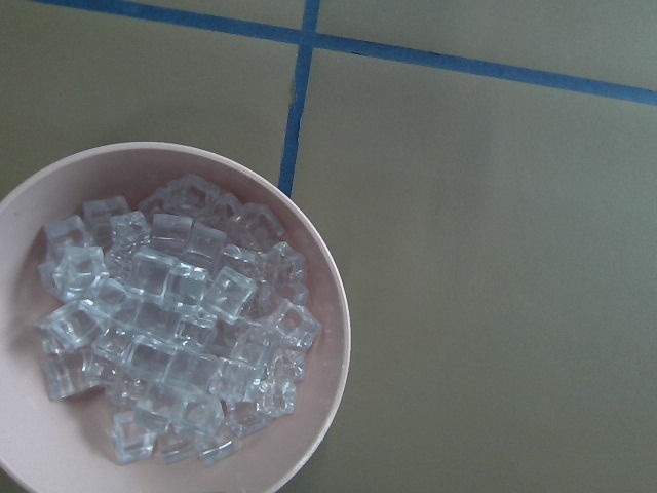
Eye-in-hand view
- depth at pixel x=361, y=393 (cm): 34.5
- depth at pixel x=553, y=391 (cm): 35.1
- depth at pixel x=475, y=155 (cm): 33.9
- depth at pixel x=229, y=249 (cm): 28.7
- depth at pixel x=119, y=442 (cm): 28.9
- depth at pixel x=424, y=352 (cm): 34.5
